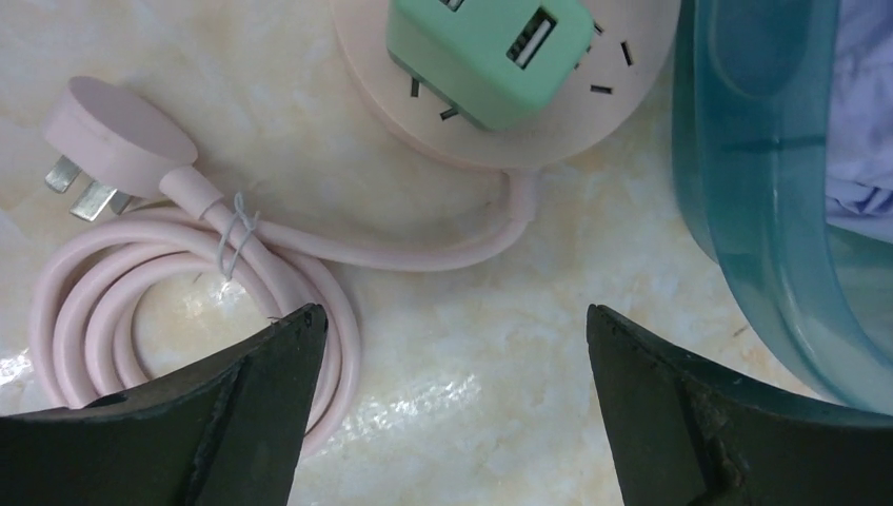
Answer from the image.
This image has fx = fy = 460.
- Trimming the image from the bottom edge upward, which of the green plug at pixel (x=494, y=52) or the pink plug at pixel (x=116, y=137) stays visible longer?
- the green plug
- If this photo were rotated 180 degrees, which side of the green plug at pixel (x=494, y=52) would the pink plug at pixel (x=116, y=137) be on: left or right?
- right
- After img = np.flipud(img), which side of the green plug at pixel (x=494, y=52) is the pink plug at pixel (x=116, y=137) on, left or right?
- left
